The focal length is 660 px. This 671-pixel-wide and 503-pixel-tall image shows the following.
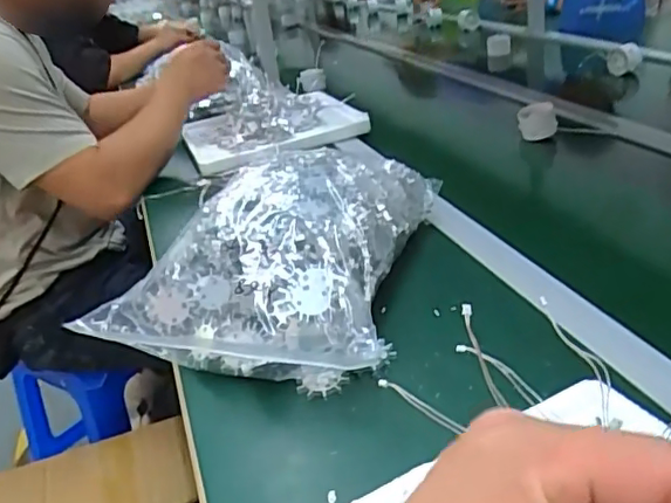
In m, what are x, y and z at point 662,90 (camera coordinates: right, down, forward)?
(0.734, -0.362, 1.453)

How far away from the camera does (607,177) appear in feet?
5.988

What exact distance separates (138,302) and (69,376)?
662 millimetres

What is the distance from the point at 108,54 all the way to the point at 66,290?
976 millimetres

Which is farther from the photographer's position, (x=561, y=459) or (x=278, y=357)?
(x=278, y=357)

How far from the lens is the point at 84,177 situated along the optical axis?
0.920 metres

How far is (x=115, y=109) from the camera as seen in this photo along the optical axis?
4.156ft

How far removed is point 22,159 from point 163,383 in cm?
62.2

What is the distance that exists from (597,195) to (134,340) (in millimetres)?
1663

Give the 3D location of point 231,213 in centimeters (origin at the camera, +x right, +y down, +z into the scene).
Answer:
(-9.4, -3.4, 59.4)

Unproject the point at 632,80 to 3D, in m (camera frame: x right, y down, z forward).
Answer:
(0.601, -0.347, 1.308)

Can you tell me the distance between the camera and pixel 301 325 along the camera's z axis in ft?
1.659

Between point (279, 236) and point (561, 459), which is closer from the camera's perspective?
point (561, 459)

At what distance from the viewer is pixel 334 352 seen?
502 millimetres

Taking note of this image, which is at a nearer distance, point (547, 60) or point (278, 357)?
point (278, 357)

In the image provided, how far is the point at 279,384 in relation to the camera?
1.658 feet

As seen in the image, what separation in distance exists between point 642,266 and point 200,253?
170.1cm

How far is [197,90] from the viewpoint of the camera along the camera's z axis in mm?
1101

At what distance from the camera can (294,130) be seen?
1.059m

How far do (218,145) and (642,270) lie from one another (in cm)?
142.8

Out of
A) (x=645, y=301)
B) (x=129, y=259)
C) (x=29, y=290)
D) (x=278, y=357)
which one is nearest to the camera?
(x=278, y=357)

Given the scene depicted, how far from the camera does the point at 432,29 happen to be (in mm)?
2096

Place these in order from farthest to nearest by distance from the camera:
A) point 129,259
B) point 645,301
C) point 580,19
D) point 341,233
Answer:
point 645,301 > point 580,19 > point 129,259 > point 341,233
